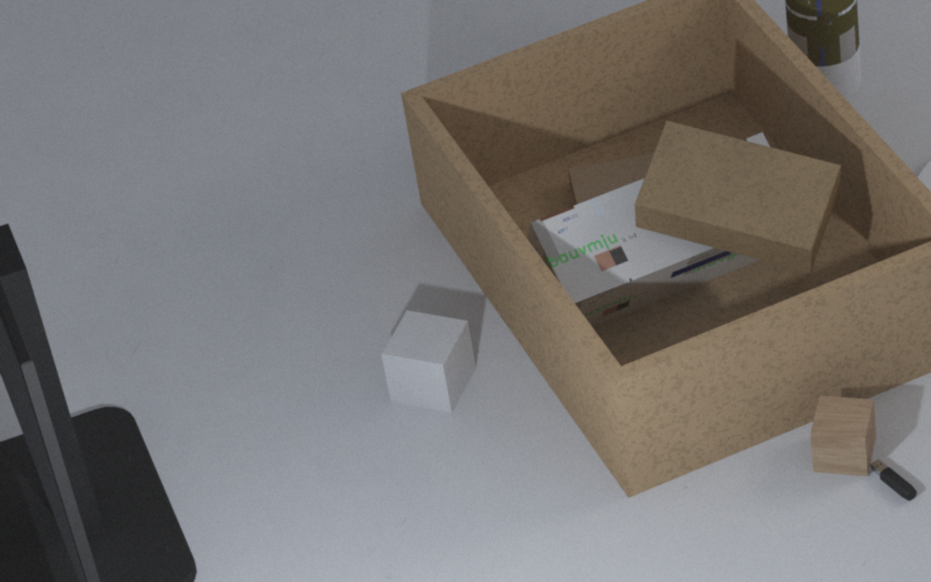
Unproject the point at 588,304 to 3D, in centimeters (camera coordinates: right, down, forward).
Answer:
(9.6, 1.0, 243.5)

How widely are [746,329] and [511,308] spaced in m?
0.247

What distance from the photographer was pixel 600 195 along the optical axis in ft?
8.459

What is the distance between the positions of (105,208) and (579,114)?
41.6cm

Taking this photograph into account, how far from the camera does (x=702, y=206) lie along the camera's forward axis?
2409mm

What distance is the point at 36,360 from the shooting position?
7.403ft

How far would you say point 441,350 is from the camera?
7.944 feet

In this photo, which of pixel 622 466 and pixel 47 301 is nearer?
pixel 622 466

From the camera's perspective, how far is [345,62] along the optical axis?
9.175 ft

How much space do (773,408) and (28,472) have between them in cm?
58.2

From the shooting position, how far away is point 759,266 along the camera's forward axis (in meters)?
2.519

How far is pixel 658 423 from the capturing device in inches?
91.16

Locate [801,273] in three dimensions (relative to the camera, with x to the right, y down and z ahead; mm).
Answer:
(270, -14, 2507)

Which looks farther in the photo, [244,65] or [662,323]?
[244,65]

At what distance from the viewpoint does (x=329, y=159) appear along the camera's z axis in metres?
2.697

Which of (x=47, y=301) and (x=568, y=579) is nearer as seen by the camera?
(x=568, y=579)

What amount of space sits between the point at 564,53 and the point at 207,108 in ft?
1.193
